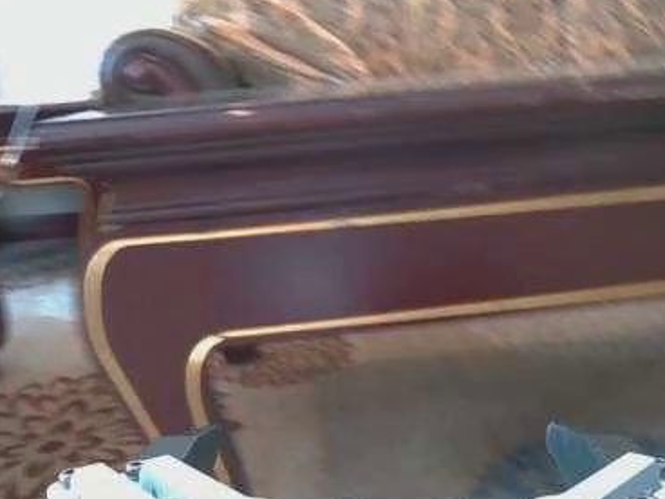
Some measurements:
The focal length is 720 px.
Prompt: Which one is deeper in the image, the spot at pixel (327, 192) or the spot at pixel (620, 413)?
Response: The spot at pixel (620, 413) sits farther back.

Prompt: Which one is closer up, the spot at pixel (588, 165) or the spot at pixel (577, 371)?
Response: Closer: the spot at pixel (588, 165)

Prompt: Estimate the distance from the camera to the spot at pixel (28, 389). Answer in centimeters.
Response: That's 133.2 centimeters.

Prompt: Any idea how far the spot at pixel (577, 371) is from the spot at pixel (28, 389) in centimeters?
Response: 100.5 centimeters

